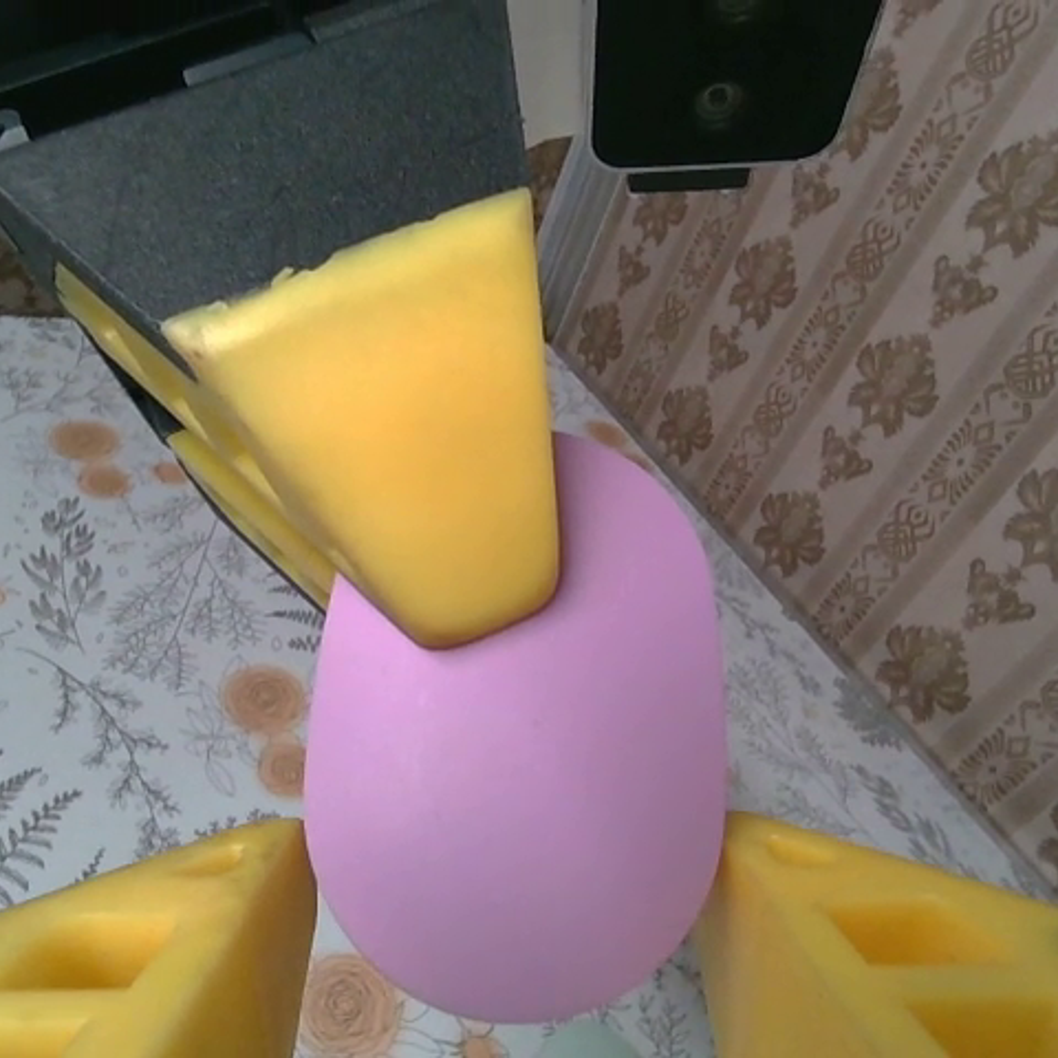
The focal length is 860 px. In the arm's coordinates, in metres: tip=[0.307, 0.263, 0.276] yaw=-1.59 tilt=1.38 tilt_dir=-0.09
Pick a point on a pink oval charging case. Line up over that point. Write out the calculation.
Pink oval charging case: at (516, 787)
Spot straight below the gripper: (502, 856)
Offset right in the picture: about -0.005 m
Offset up in the picture: about -0.004 m
Picture right, in the arm's axes = (cos(yaw), sin(yaw)) = (cos(-1.59), sin(-1.59)) = (-0.019, -1.000)
Picture up, in the arm's axes = (-sin(yaw), cos(yaw)) = (1.000, -0.019)
Move = offset right * picture right + offset up * picture up = -0.005 * (-0.019, -1.000) + (-0.004) * (1.000, -0.019) = (-0.004, 0.005) m
Goal = tip + move = (0.307, 0.263) + (-0.004, 0.005) = (0.303, 0.268) m
Length of the move = sqrt((-0.004)^2 + 0.005^2) = 0.006 m
Lined up to begin with (within 0.02 m)? 0.006 < 0.02, so yes
